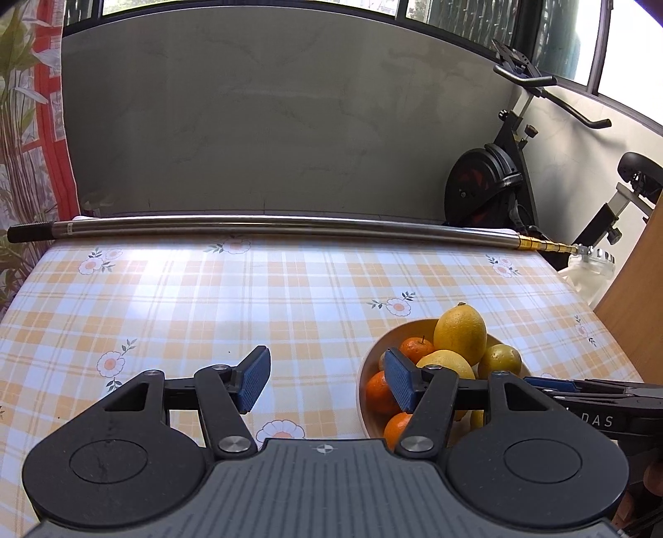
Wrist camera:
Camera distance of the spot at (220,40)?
roughly 93.1 cm

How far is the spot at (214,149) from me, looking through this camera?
roughly 124.8 cm

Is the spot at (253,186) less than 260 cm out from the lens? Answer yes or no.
yes

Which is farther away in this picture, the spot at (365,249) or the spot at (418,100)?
the spot at (418,100)

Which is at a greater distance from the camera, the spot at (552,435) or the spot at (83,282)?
the spot at (83,282)

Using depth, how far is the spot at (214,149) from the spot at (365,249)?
roughly 111.3 cm

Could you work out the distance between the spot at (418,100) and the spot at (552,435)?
roughly 151.5 cm

